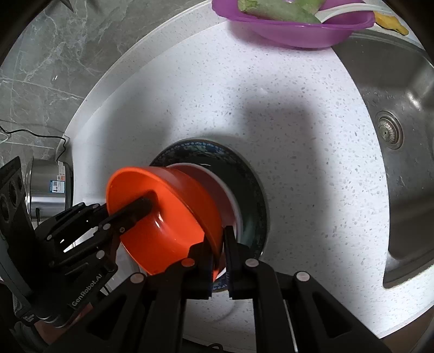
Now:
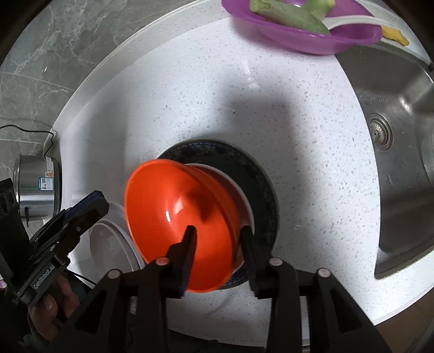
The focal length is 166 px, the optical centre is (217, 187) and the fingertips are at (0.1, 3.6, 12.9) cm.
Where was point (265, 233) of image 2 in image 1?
[255, 235]
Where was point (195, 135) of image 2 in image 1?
[190, 137]
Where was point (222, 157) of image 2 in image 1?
[214, 156]
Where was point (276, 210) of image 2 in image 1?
[266, 210]
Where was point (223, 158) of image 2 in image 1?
[215, 158]
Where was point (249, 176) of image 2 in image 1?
[240, 175]
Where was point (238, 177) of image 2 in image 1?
[228, 177]
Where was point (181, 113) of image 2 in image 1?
[180, 117]
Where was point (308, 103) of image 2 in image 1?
[305, 98]
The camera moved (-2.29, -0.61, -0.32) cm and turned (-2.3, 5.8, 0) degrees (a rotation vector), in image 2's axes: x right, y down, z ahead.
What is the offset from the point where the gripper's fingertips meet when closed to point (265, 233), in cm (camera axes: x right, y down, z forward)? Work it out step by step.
Match in image 1: (255, 235)
Lens distortion: small
Corrected for the turn = (255, 235) rotated by (2.3, -5.8, 0) degrees = (237, 227)
Disparity in x = 237 - 265 = -28 px
Pixels from centre = 237 - 217 = 20 px
Depth = (focal length * move right - pixels from centre * move ahead) / disparity = (166 * (-2.29) - 20 * (-0.32)) / (-28) = (-380.14 - (-6.4)) / (-28) = -373.74 / (-28) = 13.3 cm
Right of the camera ~ 4.1 cm
Down from the camera ~ 3.9 cm
Offset = (right, down, depth) - fingertips = (4.1, 3.9, 13.3) - (0.1, 3.6, 12.9) = (4.0, 0.3, 0.4) cm
Between the fingers? maybe
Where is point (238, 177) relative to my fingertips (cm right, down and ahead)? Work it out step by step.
Match in image 1: (228, 177)
Lens distortion: small
Corrected for the turn = (228, 177) rotated by (2.3, -5.8, 0) degrees = (211, 170)
Disparity in x = 211 - 238 = -27 px
Pixels from centre = 211 - 217 = -6 px
Depth = (focal length * move right - pixels from centre * move ahead) / disparity = (166 * (-2.29) - (-6) * (-0.32)) / (-27) = (-380.14 - 1.92) / (-27) = -382.06 / (-27) = 14.2 cm
Right of the camera = (x - centre x) * depth / focal length = (238 - 217) * 14.2 / 166 = 1.8 cm
Down from the camera = (y - centre y) * depth / focal length = (177 - 187) * 14.2 / 166 = -0.9 cm
Offset = (right, down, depth) - fingertips = (1.8, -0.9, 14.2) - (0.1, 3.6, 12.9) = (1.7, -4.5, 1.3) cm
Between the fingers? no
